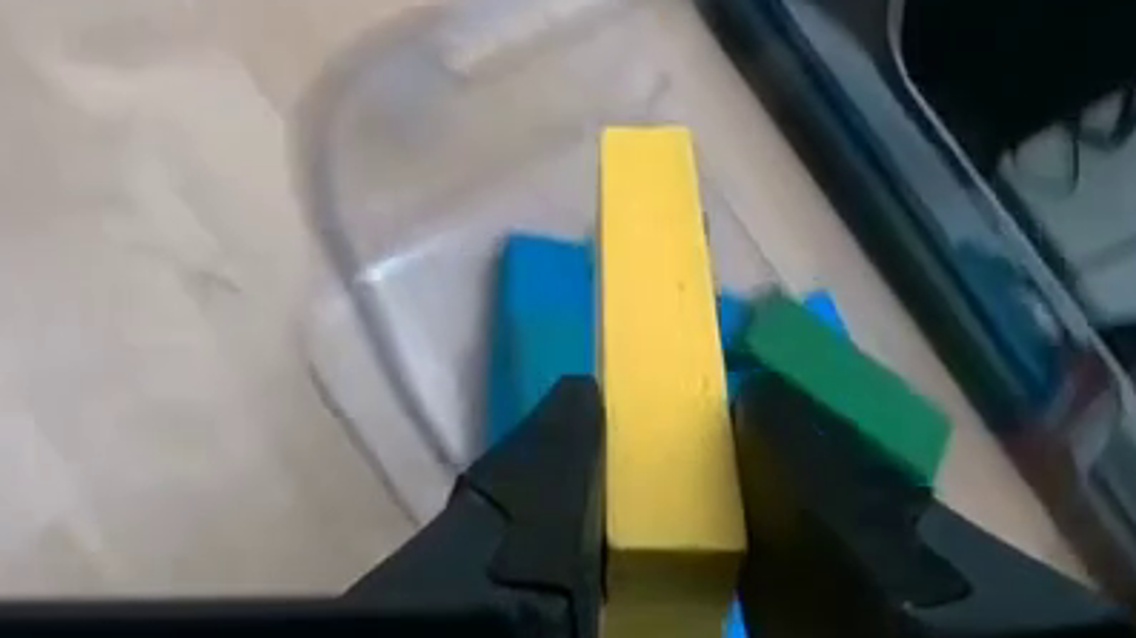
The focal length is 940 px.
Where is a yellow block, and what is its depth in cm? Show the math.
Pixel: (671, 462)
Edge pixels: (605, 393), (725, 390)
Size in pixels = sqrt((725 - 605)^2 + (393 - 390)^2) = 120 px
Actual size: about 1.3 cm
Distance from the camera = focal length * actual size / size in pixels = 940 * 1.3 / 120 = 10.2 cm
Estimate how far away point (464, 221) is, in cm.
28.1
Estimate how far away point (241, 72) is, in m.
0.270
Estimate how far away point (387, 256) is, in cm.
26.8
